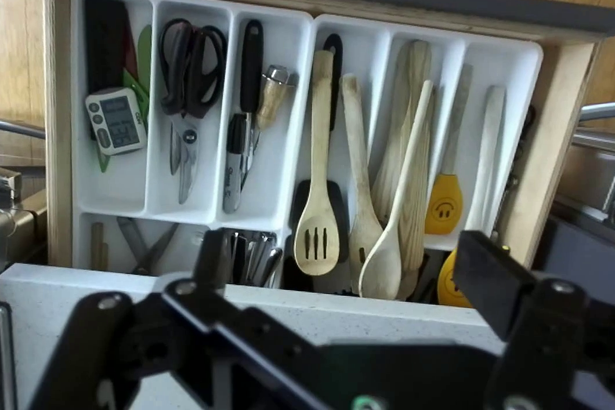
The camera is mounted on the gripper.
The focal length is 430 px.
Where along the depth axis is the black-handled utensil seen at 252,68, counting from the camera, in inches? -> The camera is separated from the black-handled utensil seen at 252,68 by 20.8 in.
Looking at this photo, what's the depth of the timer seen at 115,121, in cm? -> The estimated depth of the timer seen at 115,121 from the camera is 55.2 cm.
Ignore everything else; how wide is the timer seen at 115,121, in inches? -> The timer seen at 115,121 measures 2.5 in across.
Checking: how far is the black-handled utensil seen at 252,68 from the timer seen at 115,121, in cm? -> A straight line from the black-handled utensil seen at 252,68 to the timer seen at 115,121 would be 18.9 cm long.
